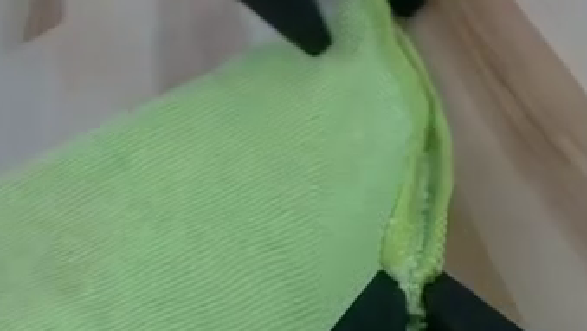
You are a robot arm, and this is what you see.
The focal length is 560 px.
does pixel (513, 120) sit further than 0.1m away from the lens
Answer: Yes
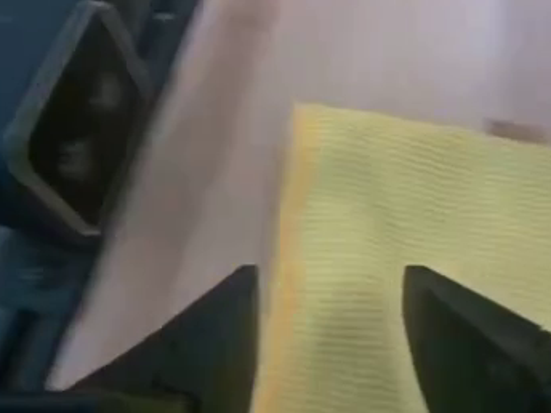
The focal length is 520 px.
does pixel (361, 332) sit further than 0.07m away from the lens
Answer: Yes
